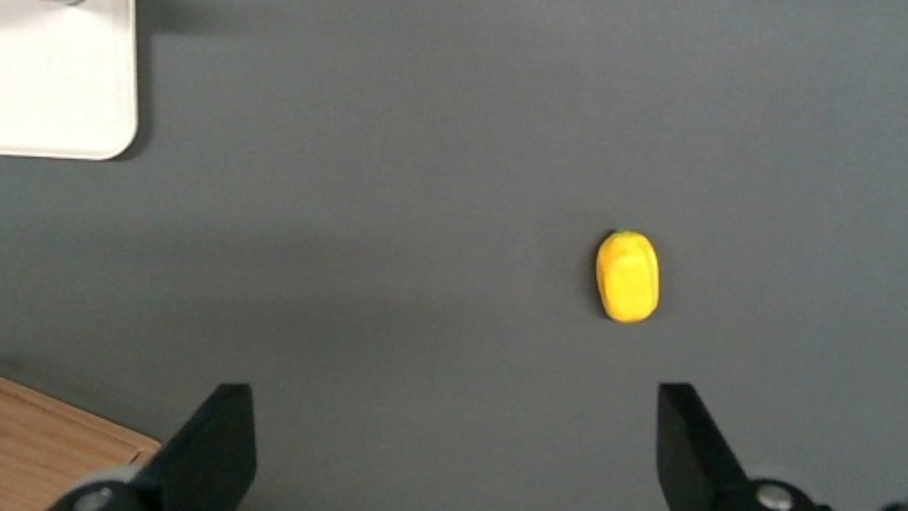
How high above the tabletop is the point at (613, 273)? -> Its height is 0.038 m.
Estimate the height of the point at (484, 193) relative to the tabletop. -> It's 0.000 m up.
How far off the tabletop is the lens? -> The camera is at 0.586 m.
